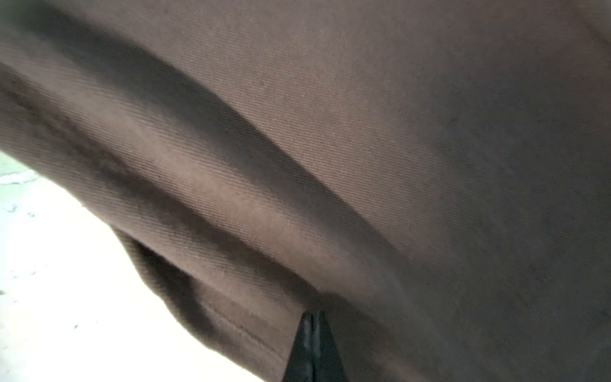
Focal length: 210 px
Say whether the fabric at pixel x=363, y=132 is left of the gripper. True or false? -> false
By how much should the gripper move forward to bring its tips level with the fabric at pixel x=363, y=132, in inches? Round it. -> 2in
